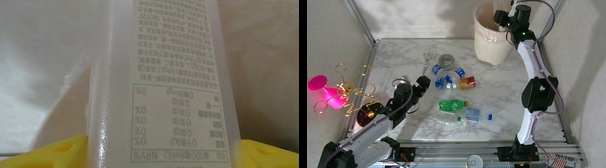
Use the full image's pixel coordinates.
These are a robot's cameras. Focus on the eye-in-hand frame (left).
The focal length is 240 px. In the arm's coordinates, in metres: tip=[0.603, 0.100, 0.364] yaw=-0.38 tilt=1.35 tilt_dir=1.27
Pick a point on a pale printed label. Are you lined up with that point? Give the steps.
Pale printed label: at (158, 64)
Where the gripper would land if it went straight down: (165, 150)
Gap right in the picture ≈ 0.009 m (measured in the arm's xy plane; from this camera angle, the point appears left of the landing spot)
Gap up in the picture ≈ 0.011 m
Picture right, in the arm's axes = (cos(yaw), sin(yaw)) = (cos(-0.38), sin(-0.38)) = (0.929, -0.371)
Picture up, in the arm's axes = (-sin(yaw), cos(yaw)) = (0.371, 0.929)
Move = gap right × picture right + gap up × picture up = 0.009 × (0.929, -0.371) + 0.011 × (0.371, 0.929) = (0.012, 0.007) m
Goal = tip + move = (0.603, 0.100) + (0.012, 0.007) = (0.615, 0.107) m
Length of the move = √(0.012² + 0.007²) = 0.014 m
Lined up (within 0.02 m)? 0.014 < 0.02, so yes
